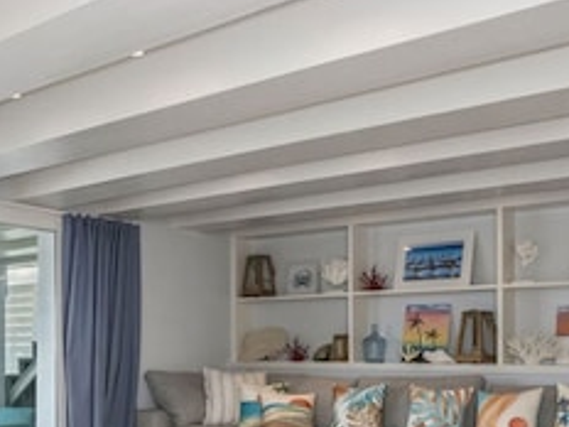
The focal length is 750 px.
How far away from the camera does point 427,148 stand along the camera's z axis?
4064 millimetres

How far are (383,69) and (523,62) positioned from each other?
2.07 feet

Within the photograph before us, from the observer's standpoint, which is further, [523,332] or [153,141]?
[523,332]

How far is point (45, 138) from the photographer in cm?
347

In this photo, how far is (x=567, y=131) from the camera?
3.68 metres

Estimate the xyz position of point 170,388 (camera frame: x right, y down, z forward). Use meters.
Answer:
(-0.88, 1.34, 5.56)

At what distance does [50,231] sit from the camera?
5266 mm

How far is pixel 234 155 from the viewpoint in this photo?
3.85 meters

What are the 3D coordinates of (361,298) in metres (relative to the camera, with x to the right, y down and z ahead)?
(0.58, 0.67, 5.82)

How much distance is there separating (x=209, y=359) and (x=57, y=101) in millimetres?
3275

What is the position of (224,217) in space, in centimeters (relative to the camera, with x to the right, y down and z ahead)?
(-47, 5, 571)

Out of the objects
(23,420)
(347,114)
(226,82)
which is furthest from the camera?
(23,420)

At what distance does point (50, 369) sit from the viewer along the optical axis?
5093mm

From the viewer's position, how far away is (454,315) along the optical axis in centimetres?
544

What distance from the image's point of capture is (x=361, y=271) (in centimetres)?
586

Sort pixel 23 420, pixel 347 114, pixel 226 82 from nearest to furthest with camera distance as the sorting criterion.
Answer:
pixel 226 82, pixel 347 114, pixel 23 420

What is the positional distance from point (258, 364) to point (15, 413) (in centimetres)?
204

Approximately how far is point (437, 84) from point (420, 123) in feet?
0.72

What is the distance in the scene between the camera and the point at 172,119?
3351 millimetres

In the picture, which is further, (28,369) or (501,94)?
(28,369)

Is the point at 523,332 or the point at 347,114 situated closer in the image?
the point at 347,114

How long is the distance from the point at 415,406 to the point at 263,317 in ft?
6.56

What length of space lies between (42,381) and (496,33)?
389cm
